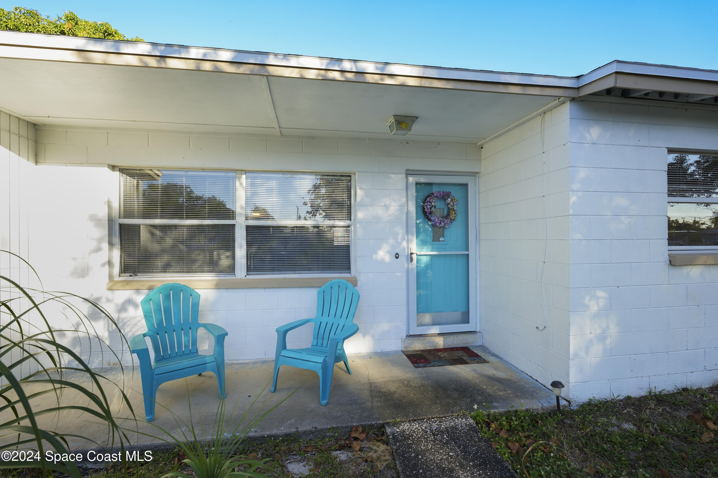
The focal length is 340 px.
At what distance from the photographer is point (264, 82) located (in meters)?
2.44

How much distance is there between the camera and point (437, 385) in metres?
2.96

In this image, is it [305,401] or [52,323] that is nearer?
[305,401]

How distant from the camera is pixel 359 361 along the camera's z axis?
3.56 m

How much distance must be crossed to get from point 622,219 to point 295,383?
3.12 meters

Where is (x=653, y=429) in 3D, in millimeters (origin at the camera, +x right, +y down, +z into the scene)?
(2071, 1346, 2398)

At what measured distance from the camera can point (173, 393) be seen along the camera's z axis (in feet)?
9.52

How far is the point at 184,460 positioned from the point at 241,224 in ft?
9.07

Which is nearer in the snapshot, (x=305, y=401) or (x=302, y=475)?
(x=302, y=475)

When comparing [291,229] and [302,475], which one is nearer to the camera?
[302,475]

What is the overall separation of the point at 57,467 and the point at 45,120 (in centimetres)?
365

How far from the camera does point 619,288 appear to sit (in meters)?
2.79

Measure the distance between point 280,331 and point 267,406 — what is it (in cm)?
56

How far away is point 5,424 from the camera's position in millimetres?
776

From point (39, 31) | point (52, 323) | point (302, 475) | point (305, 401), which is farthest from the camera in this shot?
point (39, 31)

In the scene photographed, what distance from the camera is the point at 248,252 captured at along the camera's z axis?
367 cm

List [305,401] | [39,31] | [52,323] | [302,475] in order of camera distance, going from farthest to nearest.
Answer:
[39,31], [52,323], [305,401], [302,475]

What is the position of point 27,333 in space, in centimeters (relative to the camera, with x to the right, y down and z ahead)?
(-298, 85, 305)

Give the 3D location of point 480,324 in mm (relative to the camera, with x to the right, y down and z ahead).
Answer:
(1433, 1010, 4008)

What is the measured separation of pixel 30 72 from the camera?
7.55 ft

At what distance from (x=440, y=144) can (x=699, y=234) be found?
98.9 inches

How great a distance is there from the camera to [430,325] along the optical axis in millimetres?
4004

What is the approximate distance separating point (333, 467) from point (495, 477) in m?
0.96
